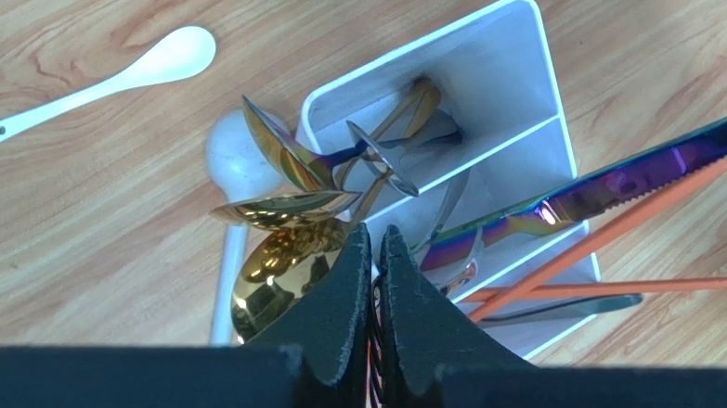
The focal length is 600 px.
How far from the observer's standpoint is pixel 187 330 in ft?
1.067

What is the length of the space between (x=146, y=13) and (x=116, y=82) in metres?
0.041

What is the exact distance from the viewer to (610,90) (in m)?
0.364

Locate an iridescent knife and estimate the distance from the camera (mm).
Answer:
(643, 167), 234 mm

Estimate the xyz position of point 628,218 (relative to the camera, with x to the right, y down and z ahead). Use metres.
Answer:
(0.112, 0.006, 0.252)

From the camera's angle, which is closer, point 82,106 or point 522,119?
point 522,119

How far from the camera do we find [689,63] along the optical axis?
0.374 metres

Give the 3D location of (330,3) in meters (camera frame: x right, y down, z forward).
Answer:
(-0.019, -0.114, 0.335)

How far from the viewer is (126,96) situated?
31.8cm

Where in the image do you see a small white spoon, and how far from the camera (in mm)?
(106, 83), 312 mm

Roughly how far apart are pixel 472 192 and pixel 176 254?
0.164 metres

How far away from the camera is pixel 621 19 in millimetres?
365

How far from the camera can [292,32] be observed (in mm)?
332

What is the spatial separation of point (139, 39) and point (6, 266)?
13.4 cm

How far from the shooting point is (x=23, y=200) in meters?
0.311

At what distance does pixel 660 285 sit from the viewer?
0.264 meters

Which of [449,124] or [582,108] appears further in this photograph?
[582,108]

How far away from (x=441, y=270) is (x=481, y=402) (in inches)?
9.39

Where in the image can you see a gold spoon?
[273,270]

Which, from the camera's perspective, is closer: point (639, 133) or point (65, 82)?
point (65, 82)

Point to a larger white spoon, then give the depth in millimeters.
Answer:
(237, 159), 301 millimeters
